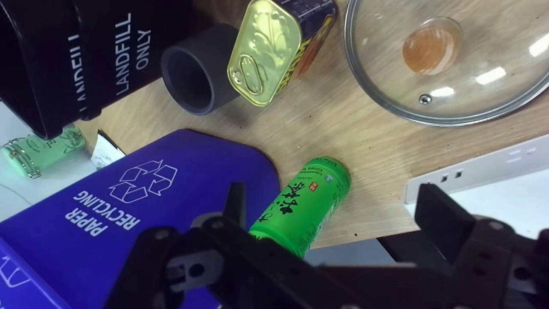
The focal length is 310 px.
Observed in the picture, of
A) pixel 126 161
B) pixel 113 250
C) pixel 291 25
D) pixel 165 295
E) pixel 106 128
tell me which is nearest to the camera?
pixel 165 295

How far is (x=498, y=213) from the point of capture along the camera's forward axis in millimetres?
252

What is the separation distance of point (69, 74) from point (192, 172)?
171 mm

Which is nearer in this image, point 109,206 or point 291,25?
point 291,25

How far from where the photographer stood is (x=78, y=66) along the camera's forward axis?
12.11 inches

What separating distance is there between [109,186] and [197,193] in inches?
4.53

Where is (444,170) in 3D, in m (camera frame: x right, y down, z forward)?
(0.167, 0.014, 0.309)

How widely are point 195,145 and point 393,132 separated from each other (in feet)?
0.935

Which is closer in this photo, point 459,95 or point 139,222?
point 459,95

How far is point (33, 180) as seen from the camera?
857mm

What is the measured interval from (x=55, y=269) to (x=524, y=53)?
42.4cm

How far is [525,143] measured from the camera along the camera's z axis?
25.6cm

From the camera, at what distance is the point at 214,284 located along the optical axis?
0.115 meters

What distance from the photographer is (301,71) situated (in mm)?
322

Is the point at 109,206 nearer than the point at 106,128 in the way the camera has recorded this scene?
Yes

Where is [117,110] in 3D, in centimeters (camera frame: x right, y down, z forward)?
(-34.0, -10.0, 68.5)

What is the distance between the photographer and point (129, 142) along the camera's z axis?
0.739m

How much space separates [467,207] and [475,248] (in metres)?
0.199

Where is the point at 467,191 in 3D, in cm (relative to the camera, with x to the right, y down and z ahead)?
(15.8, 2.9, 25.8)

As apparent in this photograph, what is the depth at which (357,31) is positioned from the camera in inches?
11.72

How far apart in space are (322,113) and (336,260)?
1115mm

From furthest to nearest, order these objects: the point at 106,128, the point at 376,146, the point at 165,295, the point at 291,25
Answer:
the point at 106,128, the point at 376,146, the point at 291,25, the point at 165,295

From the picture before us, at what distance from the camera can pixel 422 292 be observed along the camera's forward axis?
86 mm
